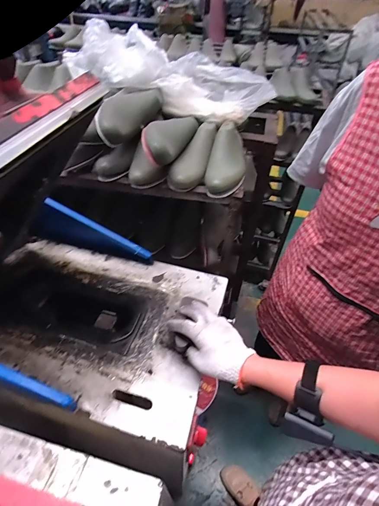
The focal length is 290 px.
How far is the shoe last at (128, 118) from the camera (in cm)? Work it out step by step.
Endpoints: (97, 132), (161, 95)
True size ≈ 17.5 cm
Size in pixels = √((161 - 97)² + (132 - 95)²) = 74 px
Depth = focal length · true size / size in pixels = 290 · 17.5 / 74 = 68.6 cm
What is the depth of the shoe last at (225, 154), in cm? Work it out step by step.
Endpoints: (232, 121), (212, 197)
True size ≈ 19.4 cm
Size in pixels = √((232 - 212)² + (197 - 121)²) = 79 px
Depth = focal length · true size / size in pixels = 290 · 19.4 / 79 = 71.2 cm
